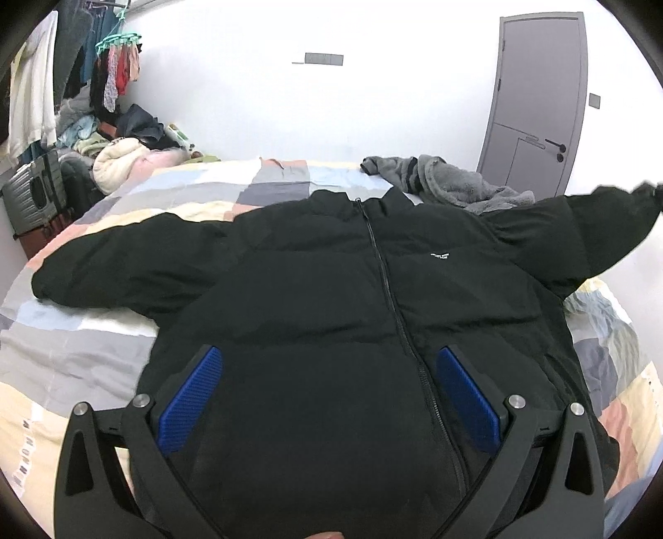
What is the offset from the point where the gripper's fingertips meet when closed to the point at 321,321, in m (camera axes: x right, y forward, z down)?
(-0.008, 0.136, 0.016)

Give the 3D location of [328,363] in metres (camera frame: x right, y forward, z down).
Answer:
(-0.001, 0.226, 0.084)

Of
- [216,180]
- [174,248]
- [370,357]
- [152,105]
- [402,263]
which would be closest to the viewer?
[370,357]

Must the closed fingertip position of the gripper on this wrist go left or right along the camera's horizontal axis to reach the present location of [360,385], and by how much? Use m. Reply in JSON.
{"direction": "right", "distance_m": 0.027}

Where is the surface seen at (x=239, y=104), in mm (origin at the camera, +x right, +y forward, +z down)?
(-620, 1393, -1167)

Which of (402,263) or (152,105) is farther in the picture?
(152,105)

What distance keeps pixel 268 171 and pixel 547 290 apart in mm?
809

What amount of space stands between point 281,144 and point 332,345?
5.690 feet

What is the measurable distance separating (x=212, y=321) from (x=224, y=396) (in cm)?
9.3

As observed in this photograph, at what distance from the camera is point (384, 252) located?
395mm

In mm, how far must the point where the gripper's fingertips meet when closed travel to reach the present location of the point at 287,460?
105

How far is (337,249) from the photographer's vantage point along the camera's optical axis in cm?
38.4

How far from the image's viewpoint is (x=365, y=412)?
183 mm

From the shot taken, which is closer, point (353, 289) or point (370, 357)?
point (370, 357)

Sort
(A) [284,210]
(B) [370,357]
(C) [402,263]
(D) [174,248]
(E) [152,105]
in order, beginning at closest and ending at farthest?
(B) [370,357]
(D) [174,248]
(C) [402,263]
(A) [284,210]
(E) [152,105]

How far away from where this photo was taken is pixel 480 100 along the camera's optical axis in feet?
4.540

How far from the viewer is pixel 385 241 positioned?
0.416 m

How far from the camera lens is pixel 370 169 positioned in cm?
80.0

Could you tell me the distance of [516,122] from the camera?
1.188 metres

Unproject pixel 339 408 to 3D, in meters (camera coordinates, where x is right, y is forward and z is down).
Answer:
(0.008, 0.186, 0.109)

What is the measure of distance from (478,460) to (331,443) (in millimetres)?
122

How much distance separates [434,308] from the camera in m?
0.294

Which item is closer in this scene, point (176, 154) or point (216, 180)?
point (216, 180)

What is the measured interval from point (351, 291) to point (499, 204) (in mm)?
452

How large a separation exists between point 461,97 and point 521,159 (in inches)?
25.92

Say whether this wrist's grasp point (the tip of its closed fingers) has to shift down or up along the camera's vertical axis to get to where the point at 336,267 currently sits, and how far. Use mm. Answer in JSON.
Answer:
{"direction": "up", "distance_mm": 43}

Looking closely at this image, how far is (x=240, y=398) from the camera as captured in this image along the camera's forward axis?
18.9 centimetres
